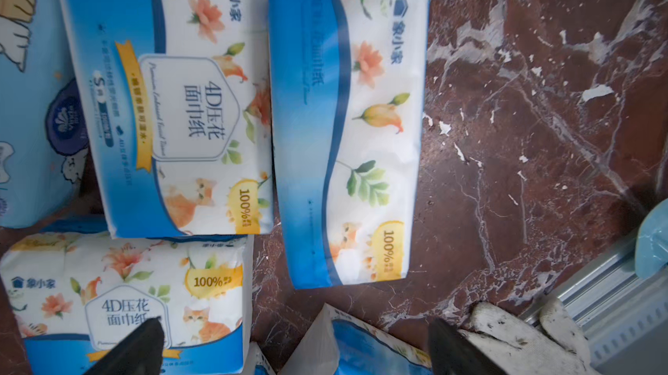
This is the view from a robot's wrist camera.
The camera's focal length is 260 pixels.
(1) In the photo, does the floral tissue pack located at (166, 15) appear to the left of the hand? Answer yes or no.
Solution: Yes
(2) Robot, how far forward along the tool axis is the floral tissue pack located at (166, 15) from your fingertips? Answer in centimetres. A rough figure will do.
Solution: Around 7 cm to go.
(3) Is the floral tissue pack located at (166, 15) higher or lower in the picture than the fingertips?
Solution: The floral tissue pack located at (166, 15) is higher in the picture.
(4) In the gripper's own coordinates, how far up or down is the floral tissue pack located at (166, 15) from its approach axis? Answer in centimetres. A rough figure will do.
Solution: Go 10 cm up.
